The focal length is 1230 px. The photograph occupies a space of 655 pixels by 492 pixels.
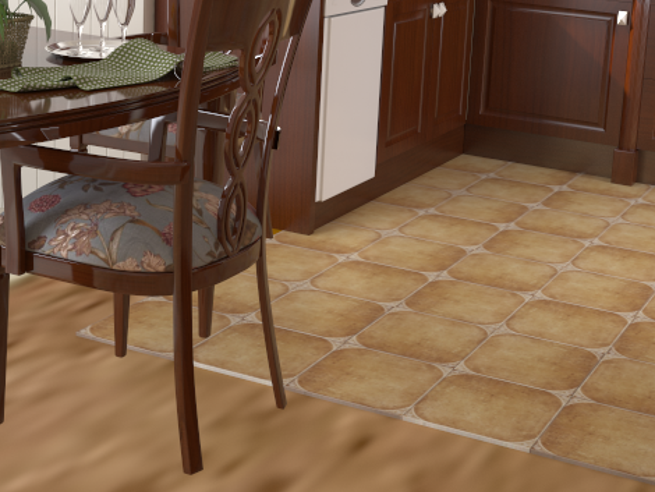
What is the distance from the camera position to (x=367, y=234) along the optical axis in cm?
381

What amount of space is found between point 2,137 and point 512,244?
2264 millimetres

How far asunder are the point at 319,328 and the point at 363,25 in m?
1.15

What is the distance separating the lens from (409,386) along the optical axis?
109 inches

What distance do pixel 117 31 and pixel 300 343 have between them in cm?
134

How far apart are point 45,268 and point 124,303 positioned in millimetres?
386

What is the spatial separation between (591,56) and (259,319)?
78.2 inches

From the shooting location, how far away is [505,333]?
3086 millimetres

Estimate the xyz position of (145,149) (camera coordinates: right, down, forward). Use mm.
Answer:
(-398, -213, 2742)

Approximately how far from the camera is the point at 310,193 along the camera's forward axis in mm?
3738

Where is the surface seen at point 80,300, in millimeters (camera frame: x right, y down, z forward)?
(-623, 132, 3227)

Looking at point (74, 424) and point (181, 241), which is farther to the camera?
point (74, 424)

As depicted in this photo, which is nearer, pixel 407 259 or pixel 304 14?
pixel 304 14

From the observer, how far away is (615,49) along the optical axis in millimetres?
4432

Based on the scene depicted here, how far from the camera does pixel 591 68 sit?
4493mm

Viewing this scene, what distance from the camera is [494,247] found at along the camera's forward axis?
12.3ft

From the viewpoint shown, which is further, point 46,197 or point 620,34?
point 620,34

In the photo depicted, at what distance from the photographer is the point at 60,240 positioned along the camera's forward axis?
1.96m

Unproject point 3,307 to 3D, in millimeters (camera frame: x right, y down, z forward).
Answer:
(-517, 94, 2055)

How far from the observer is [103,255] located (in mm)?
1924

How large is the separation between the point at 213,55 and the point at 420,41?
6.73 feet

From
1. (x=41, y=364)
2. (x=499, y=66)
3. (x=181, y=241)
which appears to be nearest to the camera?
(x=181, y=241)

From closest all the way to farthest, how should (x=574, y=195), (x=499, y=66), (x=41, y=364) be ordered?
(x=41, y=364), (x=574, y=195), (x=499, y=66)
